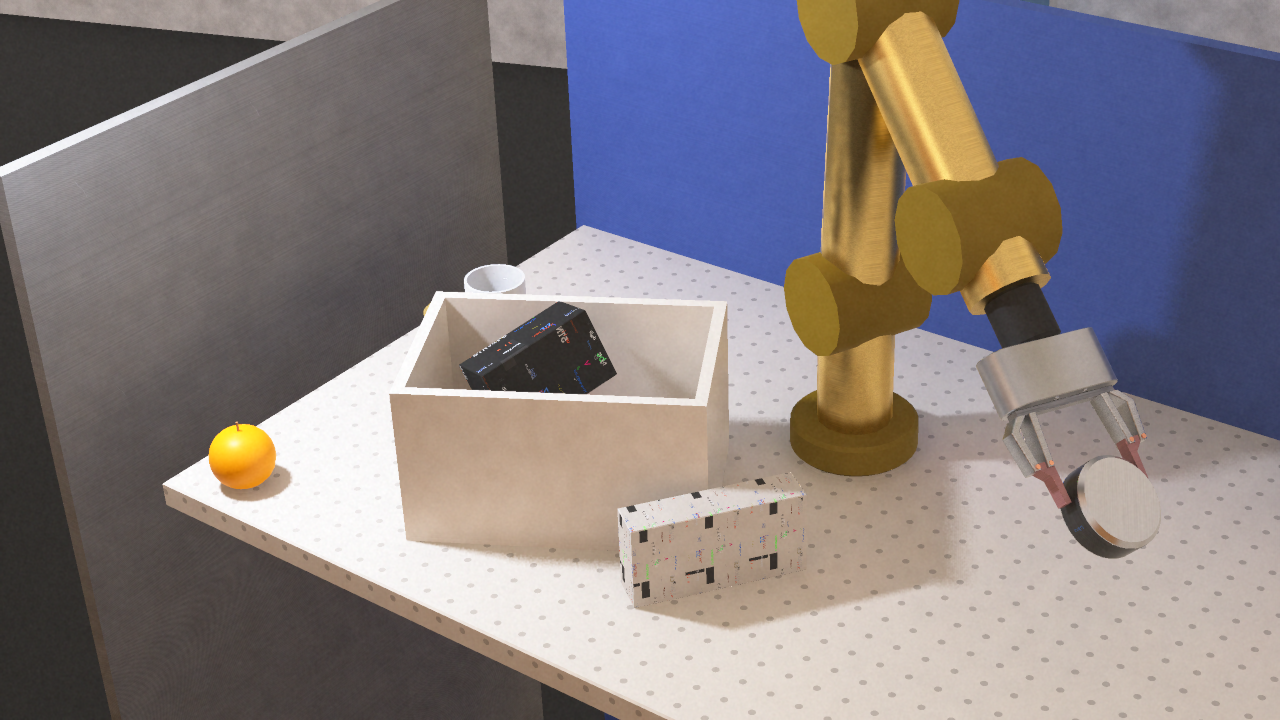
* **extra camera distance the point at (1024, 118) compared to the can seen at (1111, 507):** 0.39 metres
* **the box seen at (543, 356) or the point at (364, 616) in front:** the box seen at (543, 356)
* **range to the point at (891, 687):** 1.71 metres
